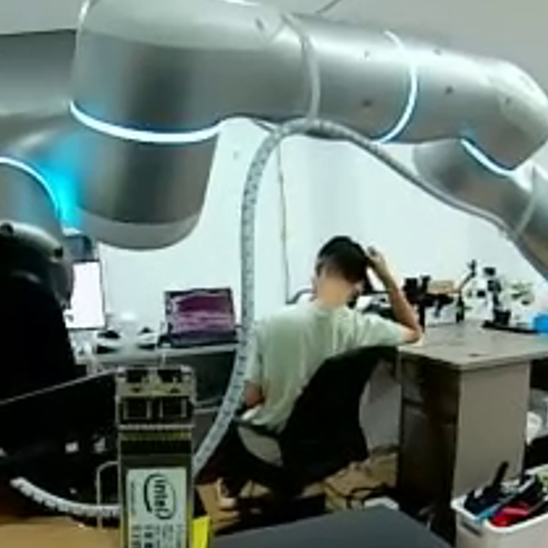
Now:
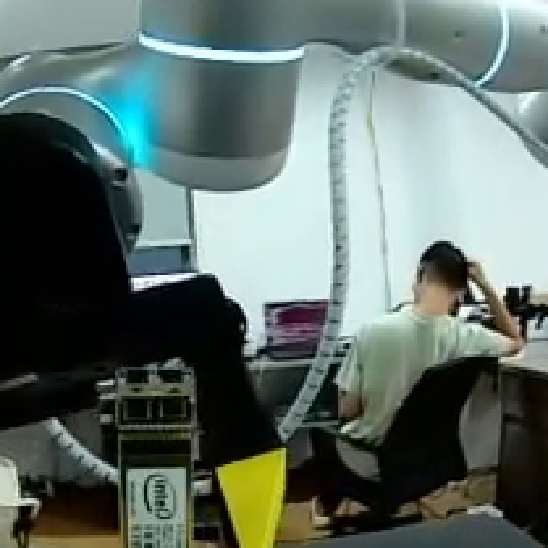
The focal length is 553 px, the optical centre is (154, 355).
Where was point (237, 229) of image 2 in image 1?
hidden
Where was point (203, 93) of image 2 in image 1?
[129, 164]
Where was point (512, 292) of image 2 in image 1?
[411, 282]
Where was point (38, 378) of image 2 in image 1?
[5, 453]
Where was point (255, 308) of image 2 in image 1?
[159, 299]
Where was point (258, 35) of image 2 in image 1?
[183, 117]
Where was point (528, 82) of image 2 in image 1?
[431, 133]
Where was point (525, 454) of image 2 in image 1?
[425, 437]
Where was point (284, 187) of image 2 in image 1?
hidden
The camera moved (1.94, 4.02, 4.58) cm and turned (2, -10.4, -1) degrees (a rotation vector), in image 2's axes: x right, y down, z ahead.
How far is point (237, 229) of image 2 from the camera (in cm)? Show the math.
Match in image 1: hidden, so can't triangulate
Depth by eye ≈ 291.6 cm
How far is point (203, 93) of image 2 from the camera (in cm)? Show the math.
Match in image 1: (129, 164)
Lens distortion: too large to triangulate
Depth by eye ≈ 27.8 cm
